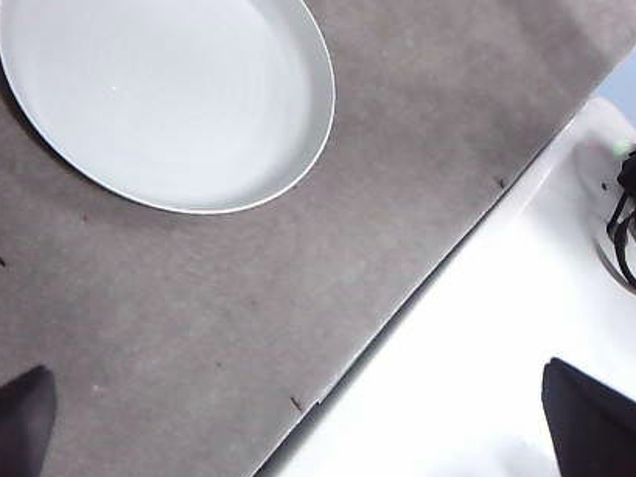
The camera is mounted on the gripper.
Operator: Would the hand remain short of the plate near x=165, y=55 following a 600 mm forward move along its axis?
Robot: No.
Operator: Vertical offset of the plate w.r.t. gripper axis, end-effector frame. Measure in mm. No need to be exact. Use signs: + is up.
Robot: +15
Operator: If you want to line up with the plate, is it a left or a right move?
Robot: left
